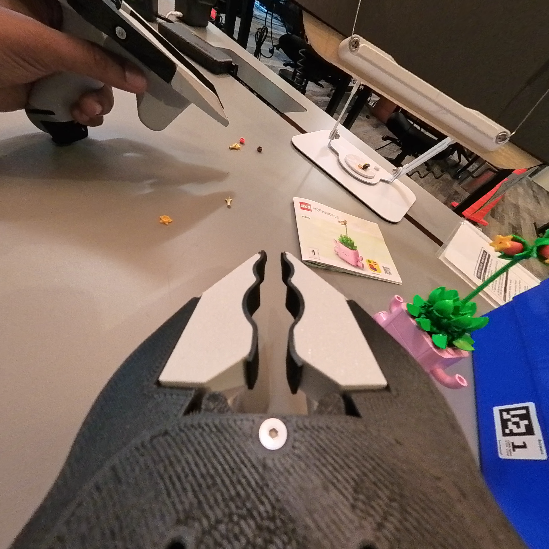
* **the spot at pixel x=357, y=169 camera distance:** 15 inches
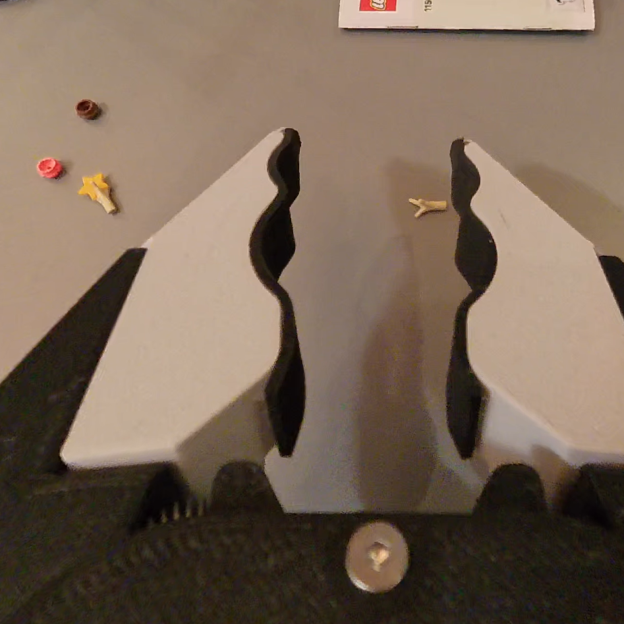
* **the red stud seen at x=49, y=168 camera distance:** 8 inches
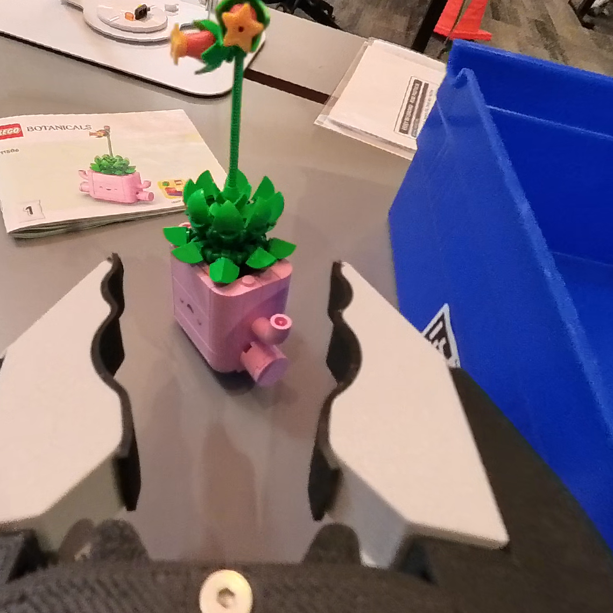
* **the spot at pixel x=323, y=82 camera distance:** 16 inches
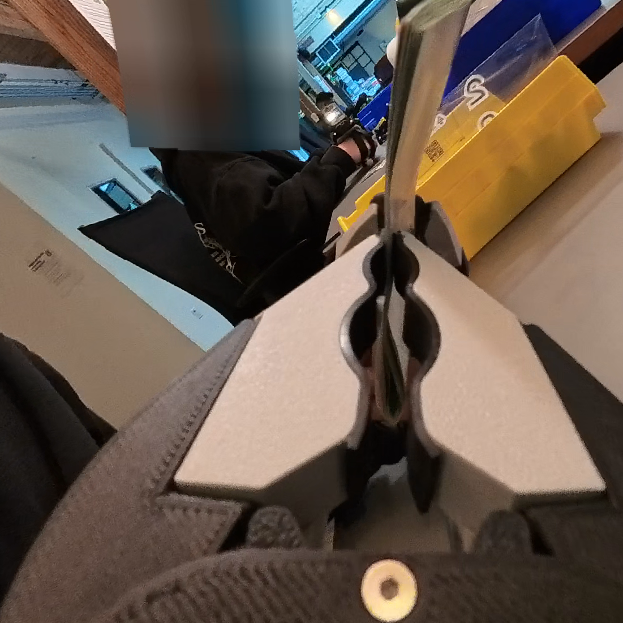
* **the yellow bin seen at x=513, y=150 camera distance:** 17 inches
